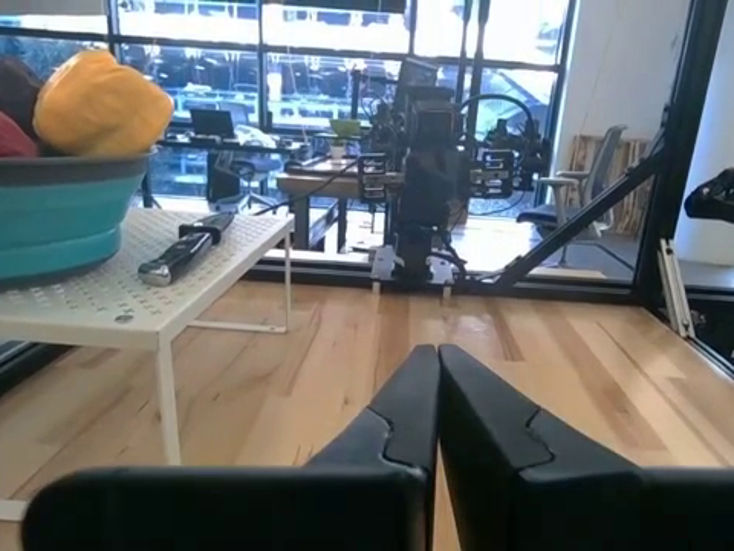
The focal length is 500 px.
**Find the real distance, not the image one, between the spot at (566, 65) and the spot seen at (101, 104). Give it in cm.**
412 cm

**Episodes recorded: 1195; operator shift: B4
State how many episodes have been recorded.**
1195 episodes have been recorded.

**depth of the spot seen at (101, 104)
Give it in cm.**
32 cm

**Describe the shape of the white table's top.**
The white table's top is flat and rectangular.

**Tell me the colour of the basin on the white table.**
The basin is teal with a grey rim.

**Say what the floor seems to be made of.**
Light wooden planks

